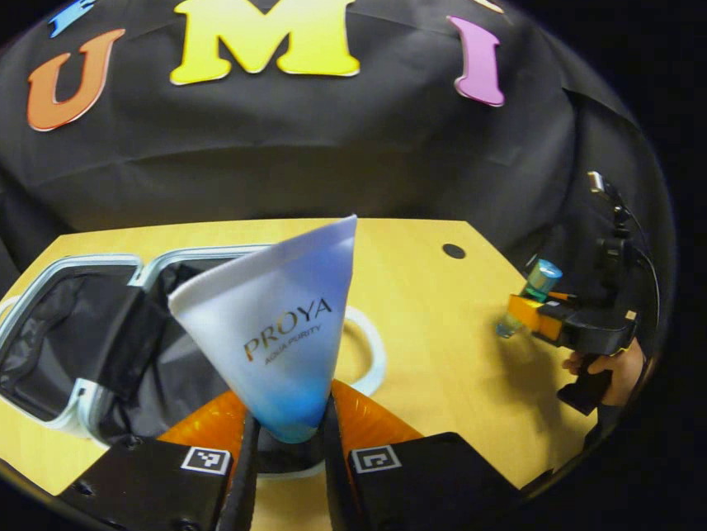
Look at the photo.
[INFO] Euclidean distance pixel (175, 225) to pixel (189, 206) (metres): 0.064
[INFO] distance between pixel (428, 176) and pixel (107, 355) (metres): 0.648
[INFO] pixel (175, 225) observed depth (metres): 0.456
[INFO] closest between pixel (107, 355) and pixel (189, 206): pixel (107, 355)
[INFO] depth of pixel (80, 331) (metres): 0.165
